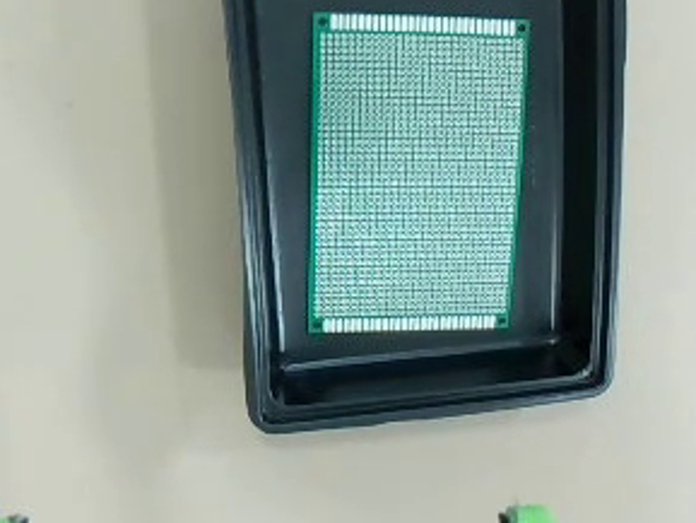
larger camera distance the loaded ESD tray @ (x=244, y=157) or the spot at (x=644, y=463): the spot at (x=644, y=463)
Distance (the spot at (x=644, y=463), the loaded ESD tray @ (x=244, y=157)): 23.3 cm
distance camera to the spot at (x=335, y=300): 32.8 cm
the spot at (x=352, y=225) depth estimate: 32.1 cm
the spot at (x=649, y=326) camera depth: 35.5 cm
